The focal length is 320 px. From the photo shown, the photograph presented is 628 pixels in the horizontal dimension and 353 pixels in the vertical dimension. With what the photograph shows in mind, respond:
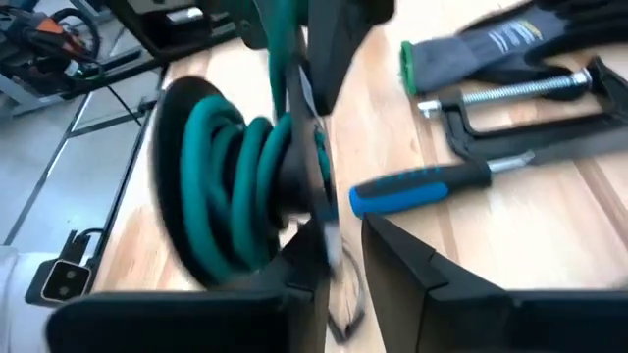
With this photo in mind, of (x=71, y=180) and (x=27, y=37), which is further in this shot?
(x=71, y=180)

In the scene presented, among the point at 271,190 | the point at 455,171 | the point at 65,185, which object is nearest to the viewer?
the point at 271,190

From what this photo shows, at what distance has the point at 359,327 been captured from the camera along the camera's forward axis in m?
0.26

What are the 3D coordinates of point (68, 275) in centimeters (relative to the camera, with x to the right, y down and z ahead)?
(-28.0, 11.5, 35.9)

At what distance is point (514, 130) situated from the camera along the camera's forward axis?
286mm

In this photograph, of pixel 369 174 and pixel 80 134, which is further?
pixel 80 134

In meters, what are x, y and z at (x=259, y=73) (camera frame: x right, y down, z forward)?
(-0.084, -0.159, 0.496)

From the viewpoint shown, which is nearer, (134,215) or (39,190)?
(134,215)

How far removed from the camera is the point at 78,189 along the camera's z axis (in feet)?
6.36

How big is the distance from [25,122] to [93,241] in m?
3.33

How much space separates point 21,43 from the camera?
1.882ft

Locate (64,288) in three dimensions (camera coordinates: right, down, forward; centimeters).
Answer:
(-27.9, 12.9, 35.2)

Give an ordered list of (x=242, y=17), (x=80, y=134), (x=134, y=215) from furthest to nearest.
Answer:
(x=80, y=134), (x=134, y=215), (x=242, y=17)

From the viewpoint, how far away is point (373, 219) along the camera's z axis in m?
0.10

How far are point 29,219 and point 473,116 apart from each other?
8.347 feet

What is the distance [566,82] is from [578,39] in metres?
0.06

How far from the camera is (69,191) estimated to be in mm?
1965

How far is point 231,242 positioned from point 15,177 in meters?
3.08

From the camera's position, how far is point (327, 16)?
9.9 centimetres

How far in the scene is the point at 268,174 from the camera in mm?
95

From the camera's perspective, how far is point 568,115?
0.930 ft

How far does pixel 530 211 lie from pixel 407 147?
4.81 inches

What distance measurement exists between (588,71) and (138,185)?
21.19 inches
